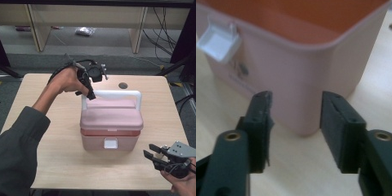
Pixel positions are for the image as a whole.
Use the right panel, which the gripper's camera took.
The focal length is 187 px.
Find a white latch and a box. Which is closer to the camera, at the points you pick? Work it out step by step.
White latch: pixel (219, 42), depth ≈ 19.0 cm
Box: pixel (303, 76), depth ≈ 15.7 cm
Depths: 15.7 < 19.0
Answer: box
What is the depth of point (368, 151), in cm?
6.6
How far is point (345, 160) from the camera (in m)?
0.076
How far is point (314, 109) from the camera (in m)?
0.188
